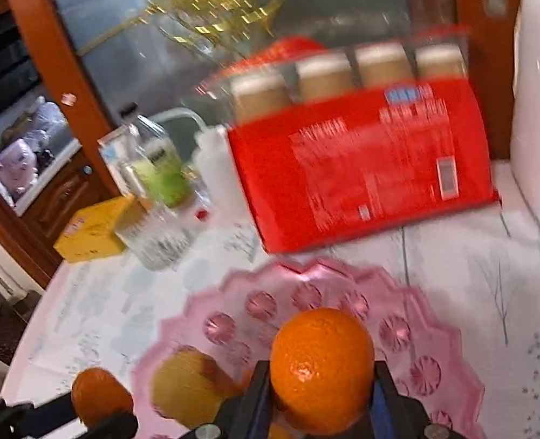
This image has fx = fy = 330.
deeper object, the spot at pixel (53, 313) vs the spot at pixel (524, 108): the spot at pixel (53, 313)
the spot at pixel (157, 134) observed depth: 0.485 m
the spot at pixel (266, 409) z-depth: 0.093 m
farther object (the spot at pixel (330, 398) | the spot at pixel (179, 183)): the spot at pixel (179, 183)
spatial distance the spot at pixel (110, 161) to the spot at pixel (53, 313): 0.297 m
